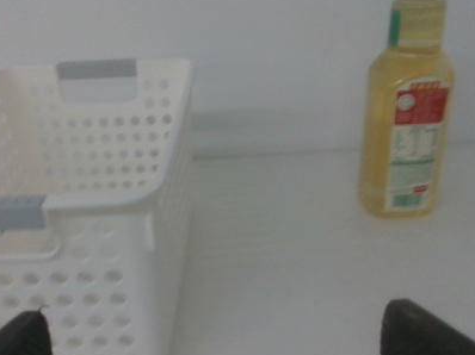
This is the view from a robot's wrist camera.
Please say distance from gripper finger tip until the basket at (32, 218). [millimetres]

157 mm

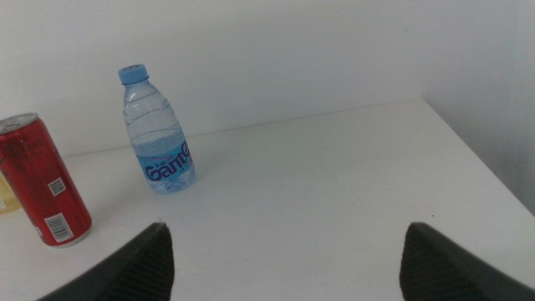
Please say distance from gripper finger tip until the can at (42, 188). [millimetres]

380 mm

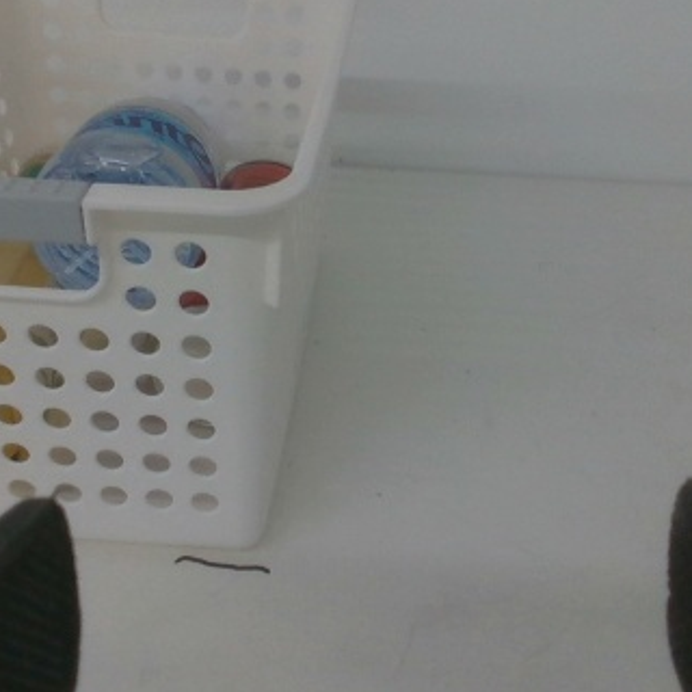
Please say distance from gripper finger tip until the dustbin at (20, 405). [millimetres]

203 mm

